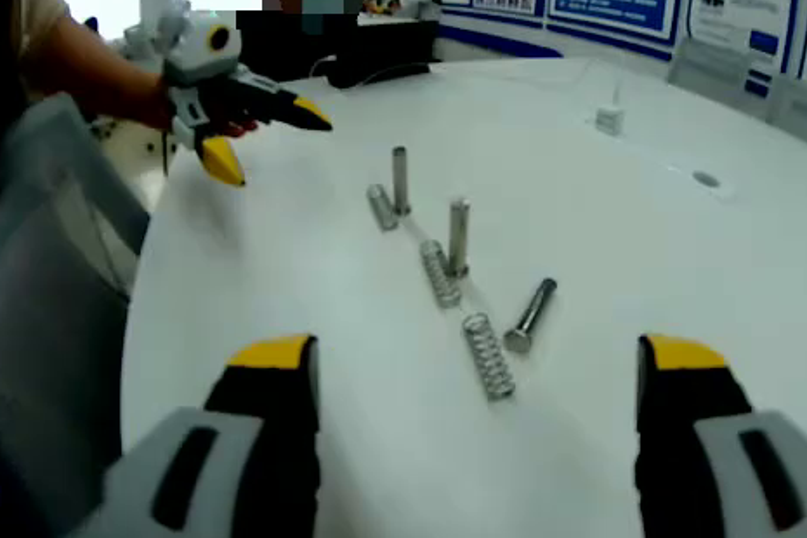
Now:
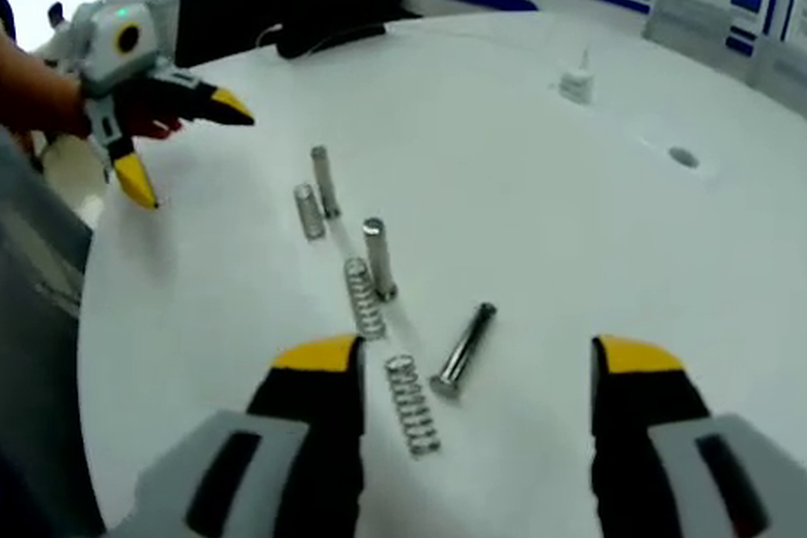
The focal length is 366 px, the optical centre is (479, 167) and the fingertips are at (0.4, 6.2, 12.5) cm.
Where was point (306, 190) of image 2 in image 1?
[378, 189]
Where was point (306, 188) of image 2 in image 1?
[378, 188]
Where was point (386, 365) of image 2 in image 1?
[464, 327]
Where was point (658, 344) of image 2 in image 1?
[703, 342]
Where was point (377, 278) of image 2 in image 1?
[452, 258]
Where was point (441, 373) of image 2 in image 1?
[518, 328]
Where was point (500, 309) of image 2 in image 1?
[558, 285]
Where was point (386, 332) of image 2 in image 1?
[460, 301]
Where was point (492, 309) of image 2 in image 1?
[553, 283]
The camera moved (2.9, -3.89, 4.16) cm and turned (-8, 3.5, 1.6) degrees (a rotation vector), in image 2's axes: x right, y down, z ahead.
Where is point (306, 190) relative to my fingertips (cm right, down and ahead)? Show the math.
In image 1: (378, 189)
Lens distortion: small
Corrected for the turn = (378, 189) rotated by (8, -3.5, -1.6) degrees = (353, 141)
Shift in y = 141 − 190 = -49 px
Pixels from centre = 141 − 167 = -26 px
Depth = (focal length × move down − pixels from centre × move ahead) ÷ shift = (366 × (-3.89) − (-26) × 4.16) ÷ (-49) = (-1423.74 − (-108.16)) ÷ (-49) = -1315.58 ÷ (-49) = 26.8 cm
Right of the camera ≈ -13.9 cm
Down from the camera ≈ 1.8 cm
From the fingertips = (right, down, depth) − fingertips = (-13.9, 1.8, 26.8) − (0.4, 6.2, 12.5) = (-14.3, -4.4, 14.3) cm
Would the fingertips close on that exact spot? no
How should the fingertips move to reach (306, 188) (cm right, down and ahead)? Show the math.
In image 1: (378, 188)
Lens distortion: small
Corrected for the turn = (378, 188) rotated by (8, -3.5, -1.6) degrees = (353, 140)
Shift in y = 140 − 188 = -48 px
Pixels from centre = 140 − 167 = -27 px
Depth = (focal length × move down − pixels from centre × move ahead) ÷ shift = (366 × (-3.89) − (-27) × 4.16) ÷ (-48) = (-1423.74 − (-112.32)) ÷ (-48) = -1311.42 ÷ (-48) = 27.3 cm
Right of the camera ≈ -14.1 cm
Down from the camera ≈ 1.7 cm
From the fingertips = (right, down, depth) − fingertips = (-14.1, 1.7, 27.3) − (0.4, 6.2, 12.5) = (-14.5, -4.5, 14.8) cm
Would the fingertips close on that exact spot? no
